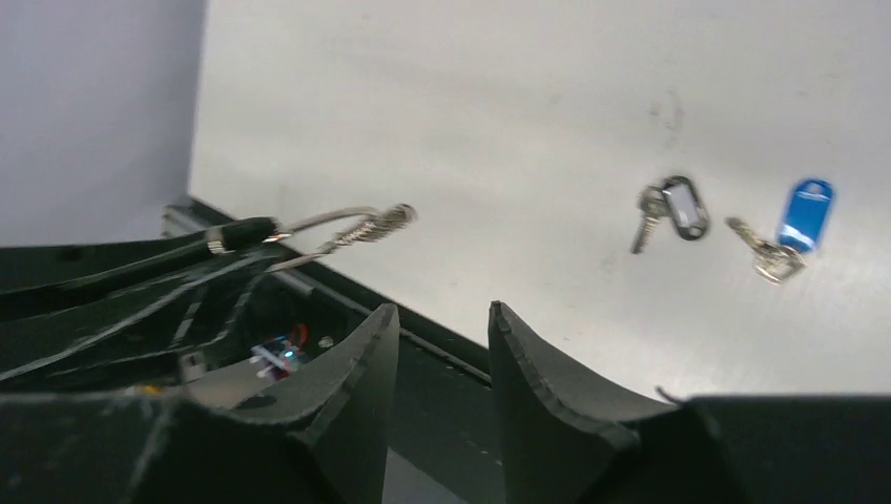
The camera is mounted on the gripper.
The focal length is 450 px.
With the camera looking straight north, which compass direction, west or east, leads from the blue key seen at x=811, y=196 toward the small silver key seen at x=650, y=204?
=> West
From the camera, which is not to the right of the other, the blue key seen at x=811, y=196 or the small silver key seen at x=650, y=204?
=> The small silver key
